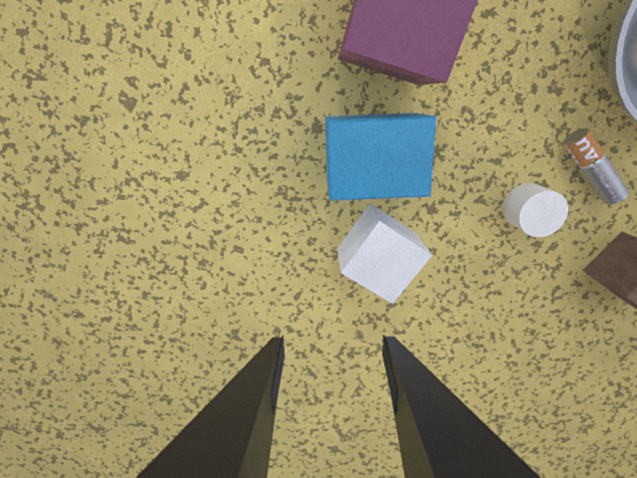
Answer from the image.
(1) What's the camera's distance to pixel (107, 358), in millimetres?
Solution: About 283 mm.
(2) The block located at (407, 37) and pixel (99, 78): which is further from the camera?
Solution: Pixel (99, 78).
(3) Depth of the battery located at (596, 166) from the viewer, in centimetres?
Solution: About 22.2 cm.
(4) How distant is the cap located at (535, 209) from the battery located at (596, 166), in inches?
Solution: About 1.7 in.
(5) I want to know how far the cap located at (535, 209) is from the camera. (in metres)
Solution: About 0.223 m.
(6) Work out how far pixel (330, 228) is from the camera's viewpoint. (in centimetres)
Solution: About 24.8 cm.
